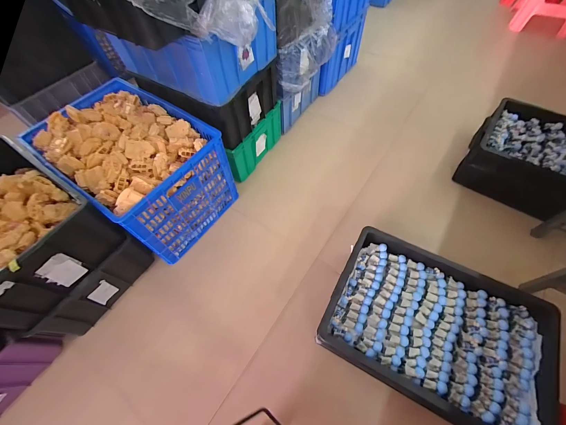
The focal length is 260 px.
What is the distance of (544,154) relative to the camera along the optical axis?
41.72 inches

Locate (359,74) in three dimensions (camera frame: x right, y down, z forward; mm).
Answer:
(507, -919, 1711)

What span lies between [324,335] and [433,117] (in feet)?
4.570

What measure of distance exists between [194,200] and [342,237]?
0.618 m

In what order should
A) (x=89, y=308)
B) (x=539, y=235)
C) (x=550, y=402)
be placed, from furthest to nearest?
(x=539, y=235) → (x=89, y=308) → (x=550, y=402)

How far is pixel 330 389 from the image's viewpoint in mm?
891

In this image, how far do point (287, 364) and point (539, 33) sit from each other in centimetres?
276.1

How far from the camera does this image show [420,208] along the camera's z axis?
3.944 ft

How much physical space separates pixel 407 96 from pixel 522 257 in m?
1.089

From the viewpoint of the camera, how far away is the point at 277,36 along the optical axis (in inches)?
40.32

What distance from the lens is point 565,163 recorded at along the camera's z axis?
1.025 metres

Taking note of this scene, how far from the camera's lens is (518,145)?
1.100 metres

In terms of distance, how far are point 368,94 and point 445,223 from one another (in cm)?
97.5

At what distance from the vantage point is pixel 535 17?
5.915 feet

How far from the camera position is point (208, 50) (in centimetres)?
79.0

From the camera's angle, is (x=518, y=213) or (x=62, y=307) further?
(x=518, y=213)

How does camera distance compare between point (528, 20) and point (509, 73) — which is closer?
point (509, 73)

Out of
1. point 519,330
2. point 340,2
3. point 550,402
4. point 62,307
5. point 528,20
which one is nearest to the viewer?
point 550,402

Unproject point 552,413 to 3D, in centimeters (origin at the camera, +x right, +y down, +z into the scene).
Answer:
(65.6, 48.8, 62.6)

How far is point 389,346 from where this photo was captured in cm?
75.5

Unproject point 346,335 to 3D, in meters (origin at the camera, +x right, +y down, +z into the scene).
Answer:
(0.194, 0.379, 0.789)

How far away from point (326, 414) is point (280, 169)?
42.84 inches

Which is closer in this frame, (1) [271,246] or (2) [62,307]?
(2) [62,307]
